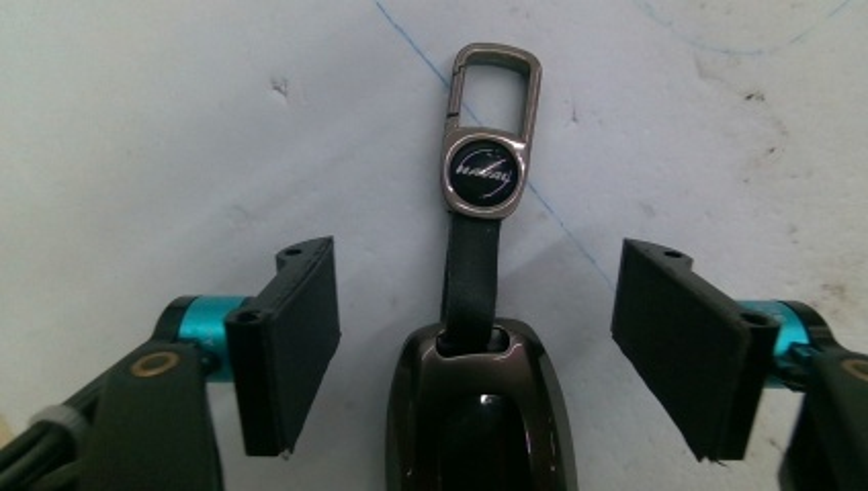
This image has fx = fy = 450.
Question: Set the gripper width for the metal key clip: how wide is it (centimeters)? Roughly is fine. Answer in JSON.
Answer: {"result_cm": 2}

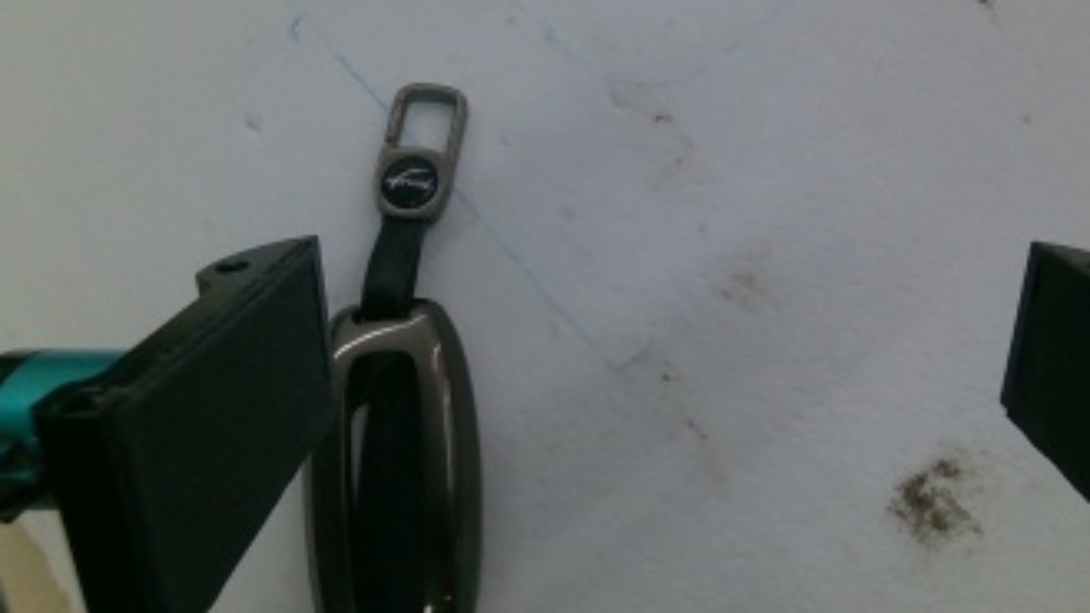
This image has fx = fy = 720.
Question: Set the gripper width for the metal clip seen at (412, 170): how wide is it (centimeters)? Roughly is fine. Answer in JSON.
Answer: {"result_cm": 2}

